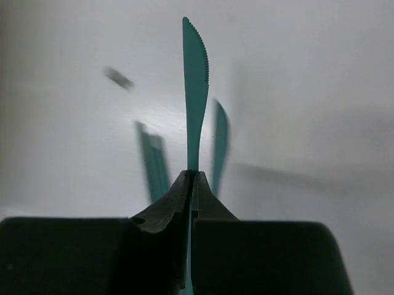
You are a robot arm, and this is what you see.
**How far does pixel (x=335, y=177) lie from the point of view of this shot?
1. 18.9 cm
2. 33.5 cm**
1. 18.9 cm

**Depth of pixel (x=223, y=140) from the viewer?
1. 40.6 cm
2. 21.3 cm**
2. 21.3 cm

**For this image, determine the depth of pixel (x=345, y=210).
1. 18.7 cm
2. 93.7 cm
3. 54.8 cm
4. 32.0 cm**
1. 18.7 cm

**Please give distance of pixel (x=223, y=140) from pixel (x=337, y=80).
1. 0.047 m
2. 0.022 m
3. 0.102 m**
3. 0.102 m

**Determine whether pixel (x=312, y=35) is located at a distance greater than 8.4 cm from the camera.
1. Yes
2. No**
1. Yes

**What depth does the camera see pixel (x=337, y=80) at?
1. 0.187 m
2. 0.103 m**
1. 0.187 m

